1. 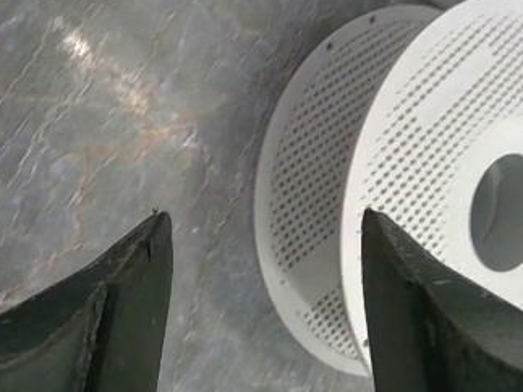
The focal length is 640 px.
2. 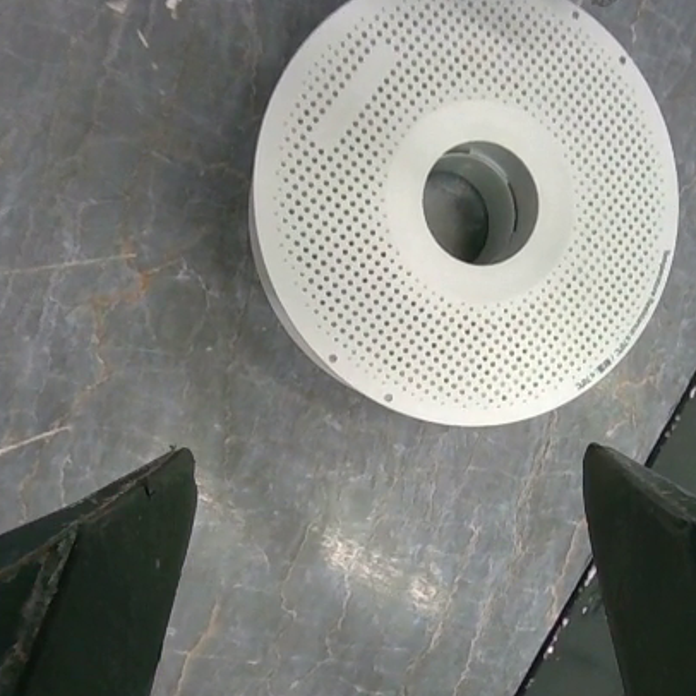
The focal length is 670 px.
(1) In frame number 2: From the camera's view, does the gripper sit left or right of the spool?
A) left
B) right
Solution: A
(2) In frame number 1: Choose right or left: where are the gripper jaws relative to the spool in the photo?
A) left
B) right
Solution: A
